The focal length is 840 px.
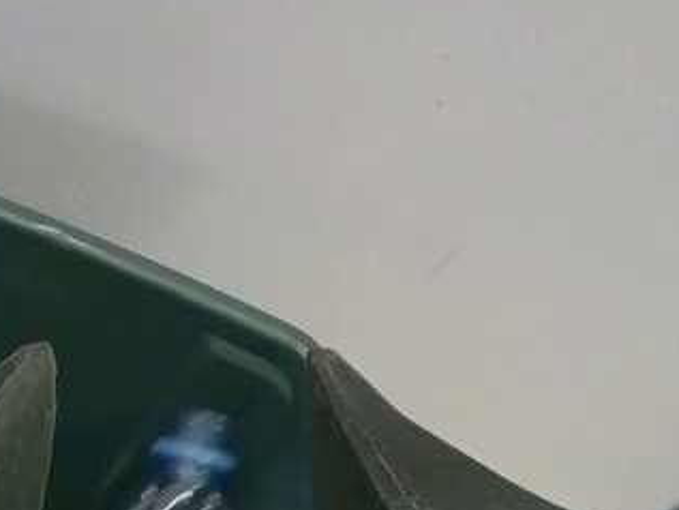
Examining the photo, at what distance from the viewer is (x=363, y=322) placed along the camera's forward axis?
0.47 m

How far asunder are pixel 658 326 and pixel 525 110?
181 mm

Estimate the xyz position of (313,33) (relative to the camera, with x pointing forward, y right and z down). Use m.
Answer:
(0.348, -0.011, -0.091)

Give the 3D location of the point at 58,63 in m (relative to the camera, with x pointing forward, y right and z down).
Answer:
(0.334, -0.115, -0.079)

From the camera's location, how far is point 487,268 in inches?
17.86

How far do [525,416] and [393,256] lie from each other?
17.3cm

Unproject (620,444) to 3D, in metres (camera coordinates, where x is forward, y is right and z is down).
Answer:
(0.580, 0.182, 0.125)

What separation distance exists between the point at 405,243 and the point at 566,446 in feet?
0.74

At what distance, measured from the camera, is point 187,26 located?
1.101 ft

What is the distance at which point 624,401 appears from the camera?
21.57 inches

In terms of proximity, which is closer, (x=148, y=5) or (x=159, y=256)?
(x=148, y=5)

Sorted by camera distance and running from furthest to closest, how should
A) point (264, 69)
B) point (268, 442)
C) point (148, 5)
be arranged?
point (264, 69) → point (148, 5) → point (268, 442)

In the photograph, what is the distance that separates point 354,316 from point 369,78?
5.69 inches

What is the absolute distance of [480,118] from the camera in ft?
1.28

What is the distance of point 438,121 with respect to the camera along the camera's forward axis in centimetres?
38.7

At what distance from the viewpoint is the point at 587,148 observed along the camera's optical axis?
0.41 metres

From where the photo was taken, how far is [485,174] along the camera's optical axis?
1.351ft

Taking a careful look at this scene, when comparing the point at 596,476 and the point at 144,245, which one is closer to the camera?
the point at 144,245

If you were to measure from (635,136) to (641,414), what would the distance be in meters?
0.22

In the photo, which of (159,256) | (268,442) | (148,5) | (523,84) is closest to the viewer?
(268,442)

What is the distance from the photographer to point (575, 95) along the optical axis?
391 mm

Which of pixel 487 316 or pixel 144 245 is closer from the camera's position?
pixel 144 245

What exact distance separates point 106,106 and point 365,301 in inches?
6.97
